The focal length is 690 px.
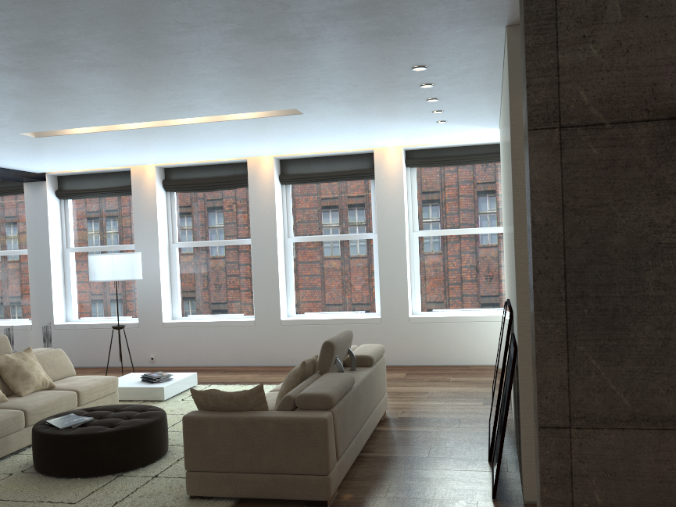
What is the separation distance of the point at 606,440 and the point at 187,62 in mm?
3752

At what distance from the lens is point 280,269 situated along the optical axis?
997cm

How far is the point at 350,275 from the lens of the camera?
10016 mm

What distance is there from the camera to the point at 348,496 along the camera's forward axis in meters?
4.60

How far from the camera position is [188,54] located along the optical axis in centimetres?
465

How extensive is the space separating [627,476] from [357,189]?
793 cm

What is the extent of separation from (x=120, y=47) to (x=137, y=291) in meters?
6.46

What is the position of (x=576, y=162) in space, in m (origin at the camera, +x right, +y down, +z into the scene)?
(0.79, -0.30, 2.31)

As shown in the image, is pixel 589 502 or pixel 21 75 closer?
pixel 589 502

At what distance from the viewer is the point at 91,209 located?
431 inches

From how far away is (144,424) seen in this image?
5.39 metres

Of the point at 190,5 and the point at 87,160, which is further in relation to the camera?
the point at 87,160

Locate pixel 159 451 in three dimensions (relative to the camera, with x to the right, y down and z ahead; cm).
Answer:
(-143, 159, 552)

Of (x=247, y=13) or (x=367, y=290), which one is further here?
(x=367, y=290)

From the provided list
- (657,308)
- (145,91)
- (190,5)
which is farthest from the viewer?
(145,91)

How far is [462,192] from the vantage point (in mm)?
9693

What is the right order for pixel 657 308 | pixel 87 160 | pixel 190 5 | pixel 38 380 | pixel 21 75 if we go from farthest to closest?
pixel 87 160 > pixel 38 380 > pixel 21 75 > pixel 190 5 > pixel 657 308

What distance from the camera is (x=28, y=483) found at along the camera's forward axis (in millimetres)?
5085

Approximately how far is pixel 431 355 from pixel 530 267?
7.12m

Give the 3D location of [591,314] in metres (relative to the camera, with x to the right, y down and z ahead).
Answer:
(0.84, 0.20, 2.31)

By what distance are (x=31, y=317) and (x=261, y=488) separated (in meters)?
7.64

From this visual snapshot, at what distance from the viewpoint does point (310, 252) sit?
399 inches

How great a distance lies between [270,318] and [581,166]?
793 centimetres
